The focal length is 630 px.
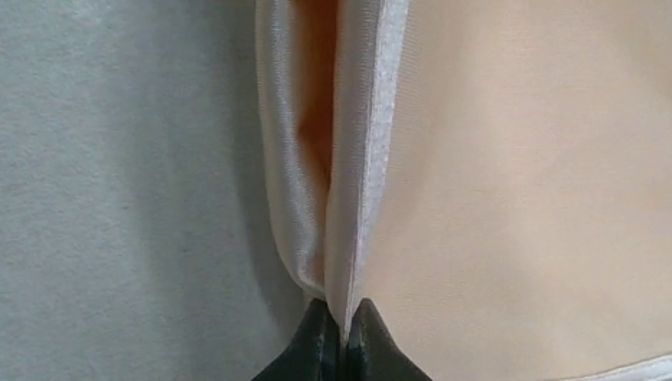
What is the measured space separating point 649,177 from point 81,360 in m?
0.189

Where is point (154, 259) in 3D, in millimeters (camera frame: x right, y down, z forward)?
(-47, 18, 161)

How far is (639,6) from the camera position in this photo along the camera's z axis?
0.700 feet

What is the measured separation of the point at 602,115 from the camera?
0.208 meters

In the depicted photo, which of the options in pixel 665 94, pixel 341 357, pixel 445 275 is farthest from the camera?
pixel 665 94

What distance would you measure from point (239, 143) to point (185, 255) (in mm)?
33

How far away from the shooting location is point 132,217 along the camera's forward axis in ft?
0.522

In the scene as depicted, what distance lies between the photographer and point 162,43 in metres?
0.162

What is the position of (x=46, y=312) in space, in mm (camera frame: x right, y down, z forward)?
(-71, 30, 152)

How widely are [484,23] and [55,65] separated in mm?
120

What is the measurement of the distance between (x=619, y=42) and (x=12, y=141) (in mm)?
186

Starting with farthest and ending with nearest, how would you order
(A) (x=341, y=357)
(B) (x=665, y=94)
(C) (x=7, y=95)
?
(B) (x=665, y=94) → (C) (x=7, y=95) → (A) (x=341, y=357)

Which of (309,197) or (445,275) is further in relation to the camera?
(445,275)

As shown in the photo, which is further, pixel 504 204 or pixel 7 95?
pixel 504 204

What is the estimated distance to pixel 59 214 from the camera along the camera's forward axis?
0.153m

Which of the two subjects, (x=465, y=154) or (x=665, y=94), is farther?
(x=665, y=94)

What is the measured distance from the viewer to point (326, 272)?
149 millimetres

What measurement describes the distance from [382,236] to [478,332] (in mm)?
46

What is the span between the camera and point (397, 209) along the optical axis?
182mm

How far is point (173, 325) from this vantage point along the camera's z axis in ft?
0.531

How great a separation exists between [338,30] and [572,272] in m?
0.111

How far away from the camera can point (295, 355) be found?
0.103 m

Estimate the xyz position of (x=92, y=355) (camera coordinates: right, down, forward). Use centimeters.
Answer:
(-6.2, 4.2, 15.5)
